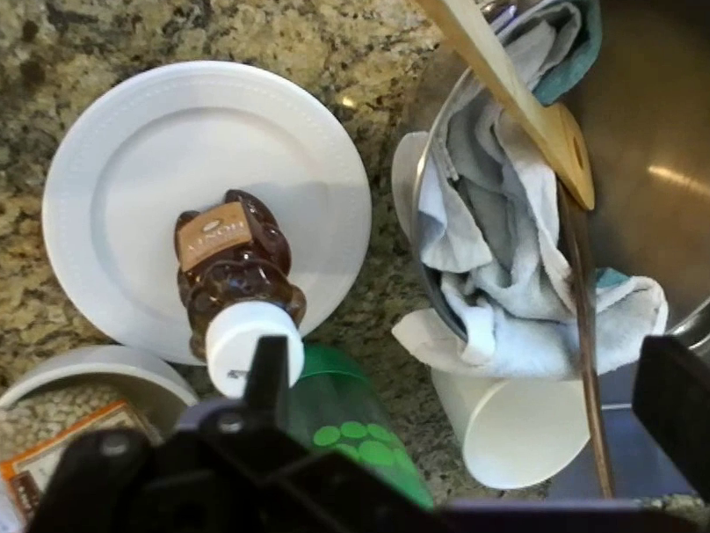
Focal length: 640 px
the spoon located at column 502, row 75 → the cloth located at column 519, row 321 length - 16.1 centimetres.
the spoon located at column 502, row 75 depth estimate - 24.1 centimetres.
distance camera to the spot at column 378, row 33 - 37.7 centimetres.
